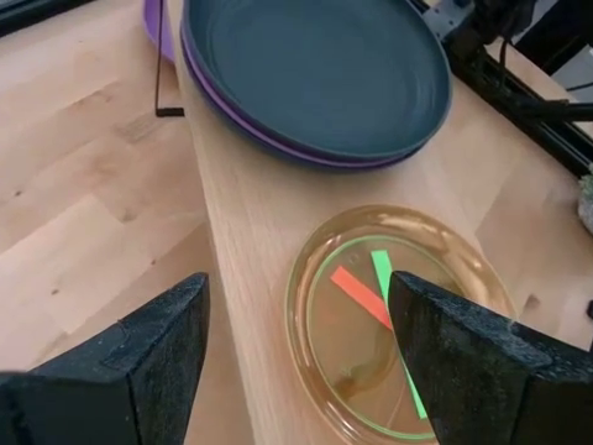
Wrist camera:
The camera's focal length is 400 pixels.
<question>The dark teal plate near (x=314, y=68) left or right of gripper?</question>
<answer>Right.</answer>
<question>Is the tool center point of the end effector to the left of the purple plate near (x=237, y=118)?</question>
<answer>Nope.</answer>
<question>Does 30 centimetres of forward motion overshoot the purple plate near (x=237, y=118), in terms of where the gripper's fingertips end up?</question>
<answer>Yep.</answer>
